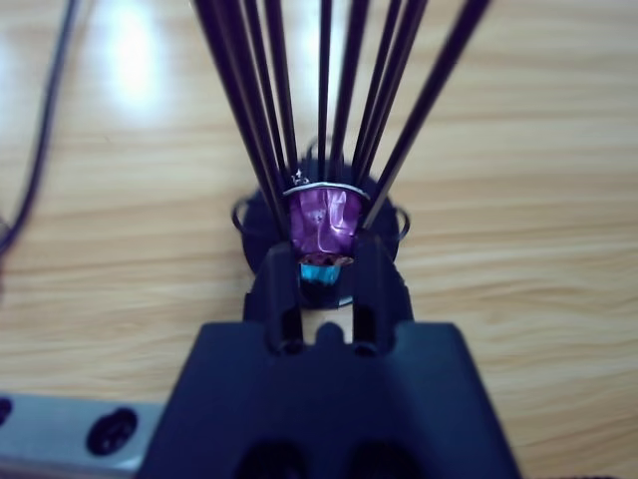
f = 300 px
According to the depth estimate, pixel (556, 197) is 9.3 inches from the camera.
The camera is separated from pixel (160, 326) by 7.6 inches.
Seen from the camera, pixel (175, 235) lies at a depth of 8.2 inches.
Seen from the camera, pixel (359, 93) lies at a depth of 9.6 inches.
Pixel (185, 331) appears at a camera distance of 7.6 inches.
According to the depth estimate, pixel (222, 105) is 9.2 inches from the camera.
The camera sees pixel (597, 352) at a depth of 8.3 inches.
